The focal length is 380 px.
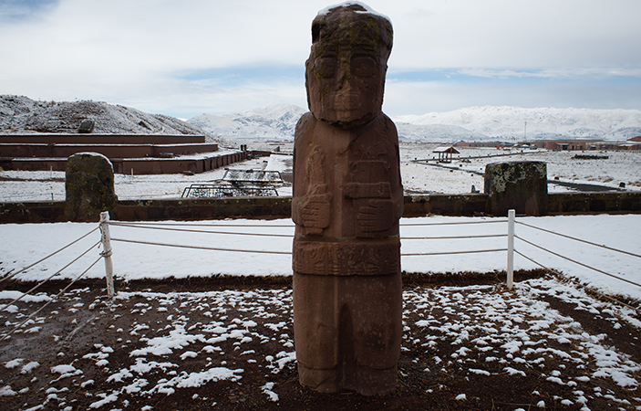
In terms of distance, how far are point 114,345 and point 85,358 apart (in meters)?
0.27

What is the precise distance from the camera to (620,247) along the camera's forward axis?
5824 millimetres

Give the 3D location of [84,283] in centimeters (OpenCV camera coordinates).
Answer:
(-330, 109, 533)

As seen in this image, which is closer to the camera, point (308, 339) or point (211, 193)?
point (308, 339)

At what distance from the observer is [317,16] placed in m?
2.75

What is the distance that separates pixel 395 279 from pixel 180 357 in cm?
216

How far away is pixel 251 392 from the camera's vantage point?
119 inches

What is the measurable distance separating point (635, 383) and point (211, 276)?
4.72 metres

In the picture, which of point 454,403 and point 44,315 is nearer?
point 454,403

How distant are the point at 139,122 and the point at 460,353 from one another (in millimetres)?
36181

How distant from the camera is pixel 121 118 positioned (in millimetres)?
32094

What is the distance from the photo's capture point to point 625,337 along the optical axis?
3736 mm

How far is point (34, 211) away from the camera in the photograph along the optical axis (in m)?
7.53

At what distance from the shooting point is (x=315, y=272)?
9.38 feet

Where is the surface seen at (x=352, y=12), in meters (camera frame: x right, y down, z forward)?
(0.22, -1.33, 2.62)

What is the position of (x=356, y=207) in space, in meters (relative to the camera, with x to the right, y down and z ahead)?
(0.27, 0.02, 2.86)

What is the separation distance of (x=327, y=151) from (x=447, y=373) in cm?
215

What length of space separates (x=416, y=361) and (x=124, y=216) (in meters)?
6.59

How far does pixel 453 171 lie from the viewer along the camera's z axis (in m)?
23.2

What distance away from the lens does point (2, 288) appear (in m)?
5.31

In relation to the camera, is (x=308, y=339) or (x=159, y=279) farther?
(x=159, y=279)

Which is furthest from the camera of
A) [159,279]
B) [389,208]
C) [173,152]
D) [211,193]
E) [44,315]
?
[173,152]

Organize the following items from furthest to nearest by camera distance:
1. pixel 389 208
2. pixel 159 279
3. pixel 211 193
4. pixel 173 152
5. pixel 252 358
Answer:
pixel 173 152, pixel 211 193, pixel 159 279, pixel 252 358, pixel 389 208
